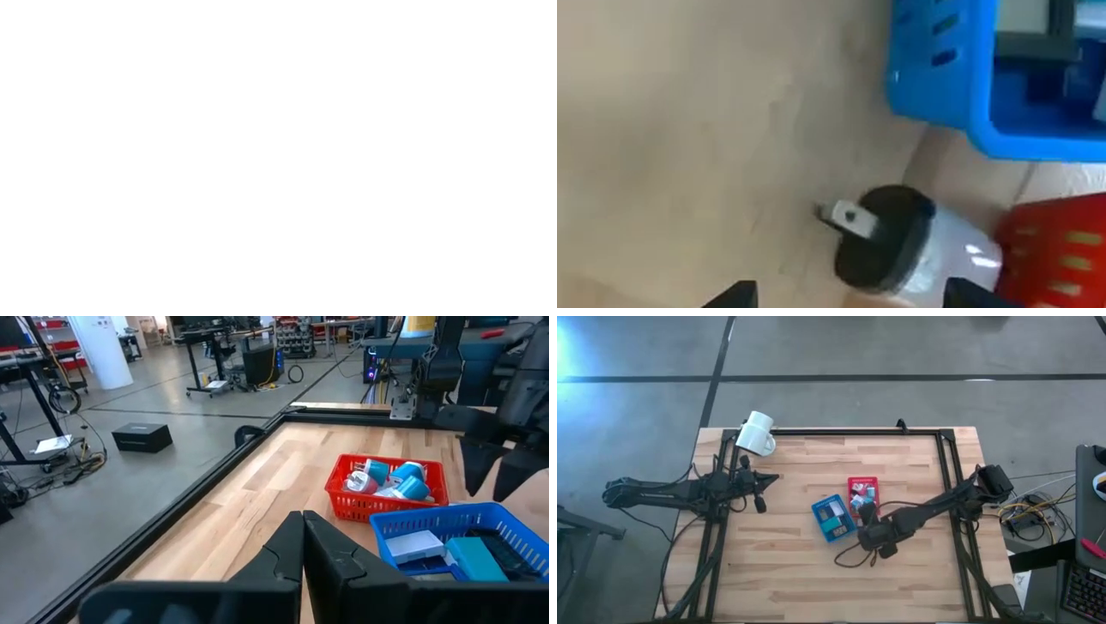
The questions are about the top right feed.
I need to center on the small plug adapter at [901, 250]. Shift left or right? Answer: right
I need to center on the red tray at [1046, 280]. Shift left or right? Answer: right
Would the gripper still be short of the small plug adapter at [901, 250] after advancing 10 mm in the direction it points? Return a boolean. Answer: True
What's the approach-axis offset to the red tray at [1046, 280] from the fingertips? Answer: That'd be 2.9 cm.
